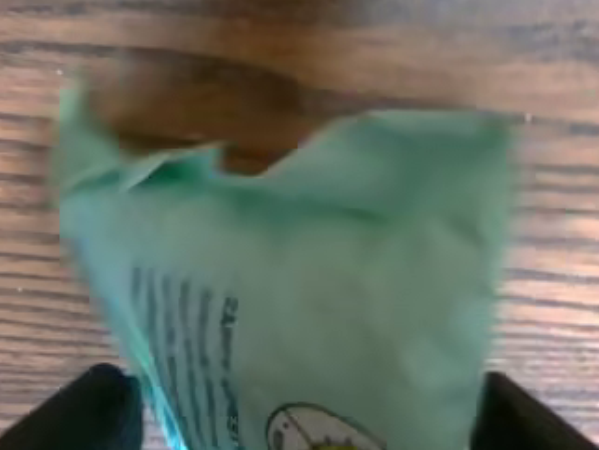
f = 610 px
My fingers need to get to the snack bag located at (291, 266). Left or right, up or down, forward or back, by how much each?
0.0 inches left, 0.9 inches up, 0.1 inches forward
